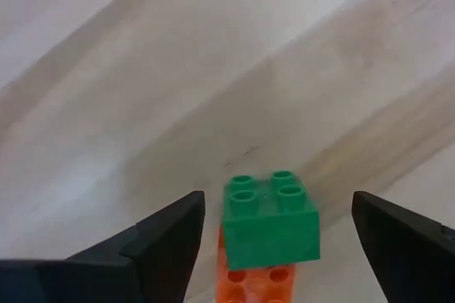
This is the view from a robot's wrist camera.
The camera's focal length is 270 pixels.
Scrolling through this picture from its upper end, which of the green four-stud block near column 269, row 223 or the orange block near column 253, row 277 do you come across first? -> the green four-stud block
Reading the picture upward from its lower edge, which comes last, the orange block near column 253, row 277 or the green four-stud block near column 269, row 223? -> the green four-stud block
